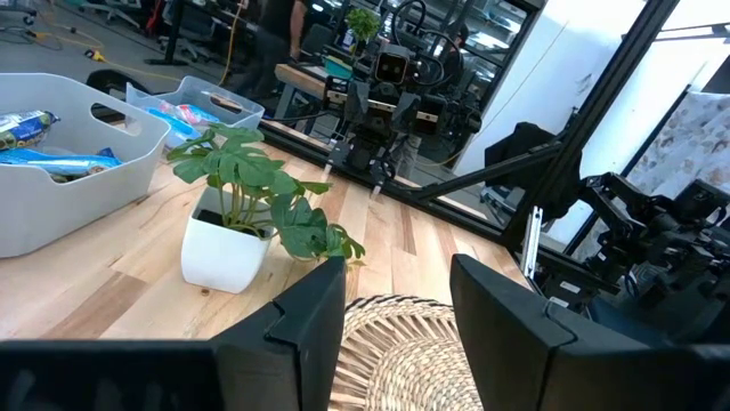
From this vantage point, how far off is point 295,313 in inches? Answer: 2.7
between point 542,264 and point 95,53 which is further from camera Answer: point 95,53
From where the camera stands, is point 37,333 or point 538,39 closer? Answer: point 37,333
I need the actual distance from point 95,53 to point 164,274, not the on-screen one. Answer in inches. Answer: 148.1
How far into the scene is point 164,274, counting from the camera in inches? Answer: 12.2
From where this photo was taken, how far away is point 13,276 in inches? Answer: 9.7
